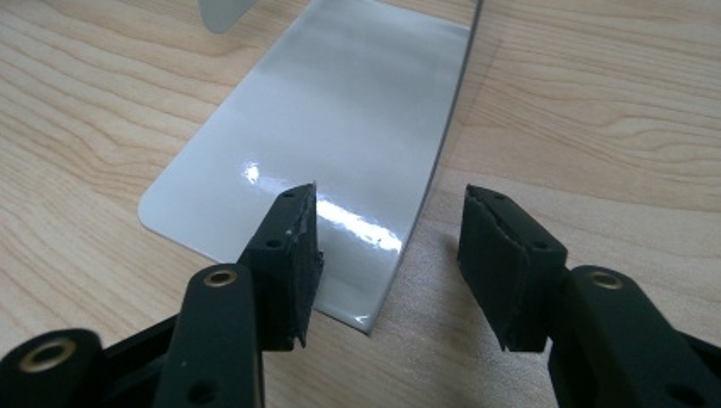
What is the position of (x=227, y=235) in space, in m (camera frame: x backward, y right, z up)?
(-0.115, -0.041, -0.010)

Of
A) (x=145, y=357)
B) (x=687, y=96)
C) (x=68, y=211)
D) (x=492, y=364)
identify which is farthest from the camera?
(x=687, y=96)

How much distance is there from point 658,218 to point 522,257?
0.264 feet

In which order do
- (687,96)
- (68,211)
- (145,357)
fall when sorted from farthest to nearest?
(687,96)
(68,211)
(145,357)

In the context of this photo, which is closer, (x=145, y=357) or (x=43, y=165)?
(x=145, y=357)

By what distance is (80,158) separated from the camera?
132mm

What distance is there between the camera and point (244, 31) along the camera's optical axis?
0.167 m

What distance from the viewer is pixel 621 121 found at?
0.447 ft

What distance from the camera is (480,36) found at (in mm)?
162

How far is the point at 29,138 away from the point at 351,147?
12.1cm

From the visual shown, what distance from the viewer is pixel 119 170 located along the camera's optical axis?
0.129 m

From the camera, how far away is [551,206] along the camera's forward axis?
0.390ft

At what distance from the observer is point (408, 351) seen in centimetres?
9.8

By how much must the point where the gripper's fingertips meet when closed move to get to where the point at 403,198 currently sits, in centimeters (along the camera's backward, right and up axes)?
(-0.9, 0.6, 1.1)

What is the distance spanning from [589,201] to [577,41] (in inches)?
3.27

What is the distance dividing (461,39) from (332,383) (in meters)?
0.144

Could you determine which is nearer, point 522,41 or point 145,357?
point 145,357

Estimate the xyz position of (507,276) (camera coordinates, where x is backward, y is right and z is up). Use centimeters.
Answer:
(-7.4, 3.0, -1.4)

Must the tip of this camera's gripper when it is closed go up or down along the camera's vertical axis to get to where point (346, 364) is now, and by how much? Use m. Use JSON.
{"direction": "down", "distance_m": 0.034}

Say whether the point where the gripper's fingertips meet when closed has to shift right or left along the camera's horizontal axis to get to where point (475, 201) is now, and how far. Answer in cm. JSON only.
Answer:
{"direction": "right", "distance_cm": 1.9}

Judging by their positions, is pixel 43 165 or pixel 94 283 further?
pixel 43 165

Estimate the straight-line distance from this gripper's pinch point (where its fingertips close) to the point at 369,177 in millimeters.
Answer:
22

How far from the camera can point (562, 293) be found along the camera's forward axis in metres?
0.067

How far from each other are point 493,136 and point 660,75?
80mm

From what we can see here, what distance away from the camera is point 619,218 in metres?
0.116

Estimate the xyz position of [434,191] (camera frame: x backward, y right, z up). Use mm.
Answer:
(-122, 25, 5)

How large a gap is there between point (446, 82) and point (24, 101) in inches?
6.67
